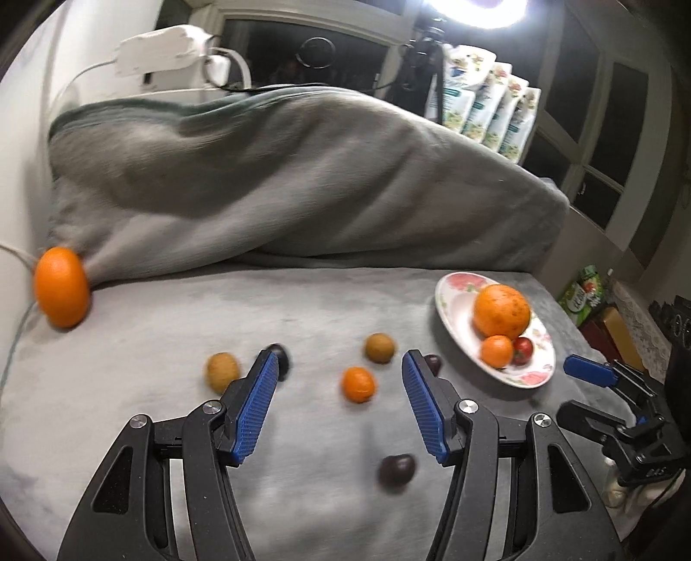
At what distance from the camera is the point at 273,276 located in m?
0.278

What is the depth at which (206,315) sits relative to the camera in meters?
0.217

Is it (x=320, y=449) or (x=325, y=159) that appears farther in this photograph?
(x=325, y=159)

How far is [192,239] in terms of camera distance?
0.751 feet

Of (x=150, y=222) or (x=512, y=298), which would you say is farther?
(x=512, y=298)

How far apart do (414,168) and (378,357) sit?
0.197 m

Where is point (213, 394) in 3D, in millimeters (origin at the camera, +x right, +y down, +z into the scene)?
(-92, 79, 166)

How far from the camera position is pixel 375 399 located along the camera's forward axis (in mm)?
197

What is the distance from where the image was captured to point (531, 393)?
0.222 metres

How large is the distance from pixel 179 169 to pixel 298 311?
177mm

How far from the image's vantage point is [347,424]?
0.574ft

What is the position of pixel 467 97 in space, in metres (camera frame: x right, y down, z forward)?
(0.242, -0.358, 0.365)

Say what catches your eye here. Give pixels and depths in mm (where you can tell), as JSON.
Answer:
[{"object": "grey blanket-covered cushion", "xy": [302, 173], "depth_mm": 240}, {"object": "larger orange", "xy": [61, 291]}, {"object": "floral plate", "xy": [445, 302], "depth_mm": 279}, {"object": "small orange fruit", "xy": [357, 384], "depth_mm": 186}]

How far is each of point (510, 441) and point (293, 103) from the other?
0.891 feet

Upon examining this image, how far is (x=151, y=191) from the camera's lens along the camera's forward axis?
198 mm

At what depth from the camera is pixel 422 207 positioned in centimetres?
29.6

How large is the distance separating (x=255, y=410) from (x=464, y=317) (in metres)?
0.276

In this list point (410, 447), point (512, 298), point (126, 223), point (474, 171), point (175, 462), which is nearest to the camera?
point (175, 462)
